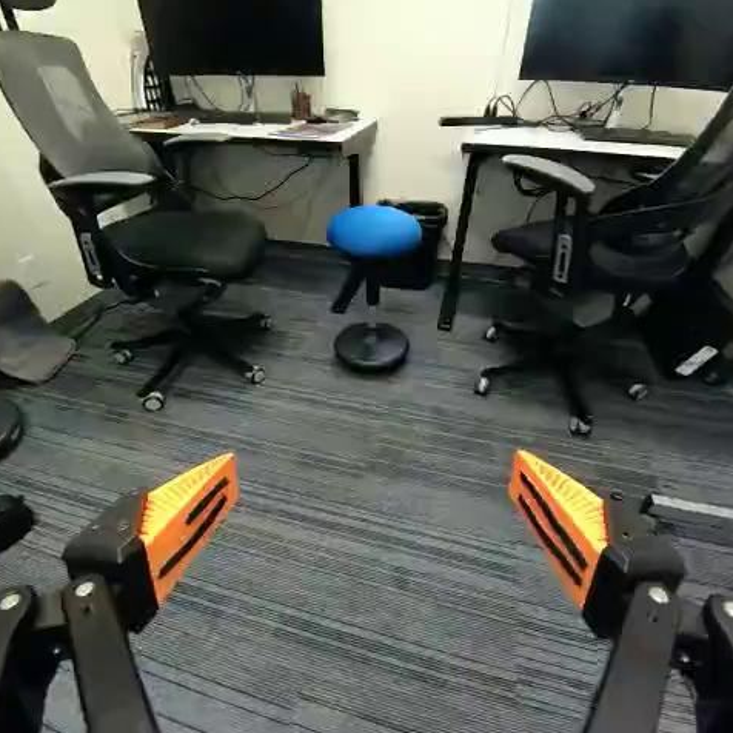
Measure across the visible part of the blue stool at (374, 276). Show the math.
Actual size: about 60.3 cm
Endpoints: (374, 205), (374, 371)
Size in pixels = 371 - 205 = 166 px
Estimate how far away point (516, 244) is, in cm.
122.9
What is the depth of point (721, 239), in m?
1.57
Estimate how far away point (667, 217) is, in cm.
88.2
